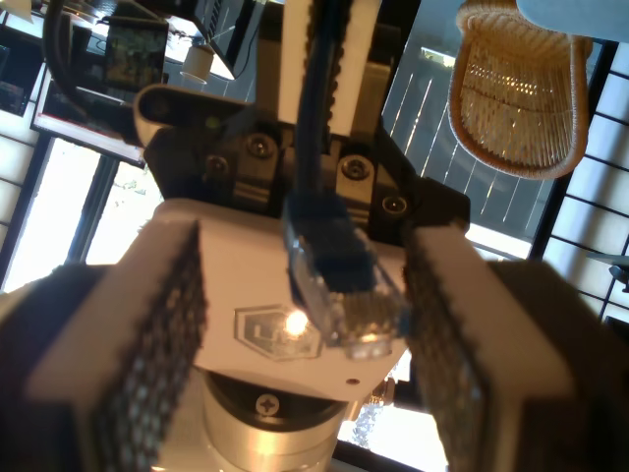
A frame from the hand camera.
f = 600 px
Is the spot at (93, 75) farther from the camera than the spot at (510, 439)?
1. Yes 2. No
1
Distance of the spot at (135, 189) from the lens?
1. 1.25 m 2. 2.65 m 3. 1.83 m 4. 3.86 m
2
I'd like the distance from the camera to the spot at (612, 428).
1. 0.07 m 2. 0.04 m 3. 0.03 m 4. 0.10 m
1
